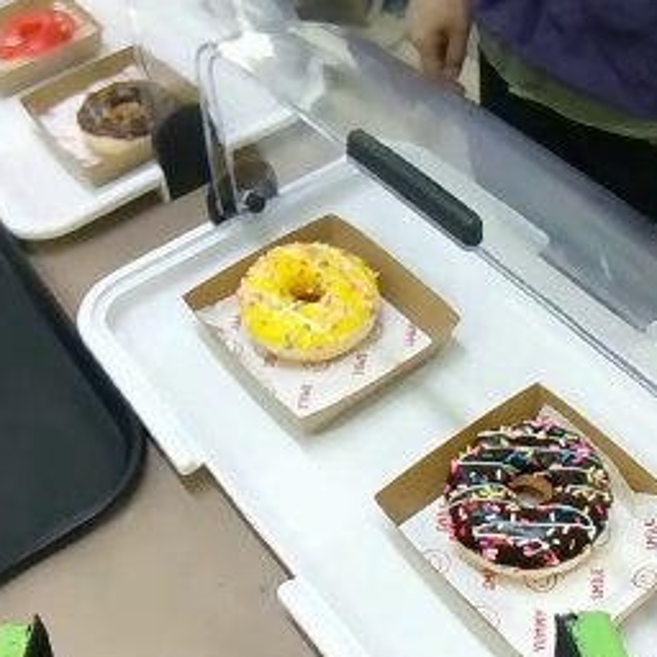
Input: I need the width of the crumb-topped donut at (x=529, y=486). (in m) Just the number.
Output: 0.090
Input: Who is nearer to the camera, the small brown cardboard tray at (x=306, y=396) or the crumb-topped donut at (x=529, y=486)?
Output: crumb-topped donut
